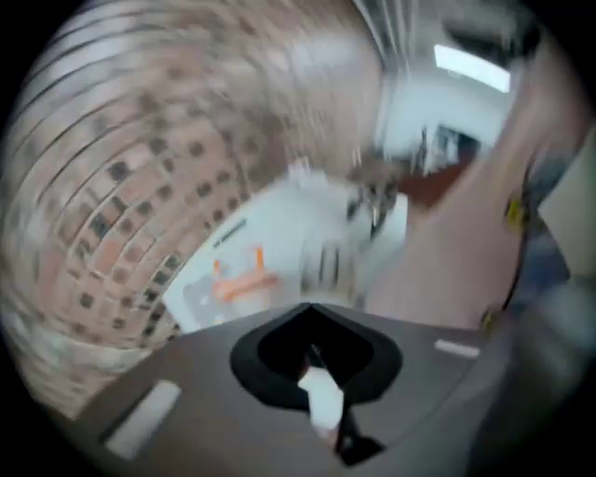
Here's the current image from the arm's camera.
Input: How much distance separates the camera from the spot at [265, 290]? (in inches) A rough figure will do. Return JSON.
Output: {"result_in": 15}
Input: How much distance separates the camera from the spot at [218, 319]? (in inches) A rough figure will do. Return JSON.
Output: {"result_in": 13}
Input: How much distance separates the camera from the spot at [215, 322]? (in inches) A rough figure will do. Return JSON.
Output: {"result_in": 13}
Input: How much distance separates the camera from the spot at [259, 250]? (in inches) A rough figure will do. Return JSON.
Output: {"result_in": 18}
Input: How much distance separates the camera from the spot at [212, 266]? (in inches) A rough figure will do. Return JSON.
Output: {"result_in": 17}
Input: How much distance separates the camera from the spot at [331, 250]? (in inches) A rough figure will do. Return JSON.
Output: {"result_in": 17}
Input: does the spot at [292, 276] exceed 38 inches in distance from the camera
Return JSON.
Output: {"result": false}
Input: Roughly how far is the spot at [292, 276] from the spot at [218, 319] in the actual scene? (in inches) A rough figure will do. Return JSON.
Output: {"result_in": 10}
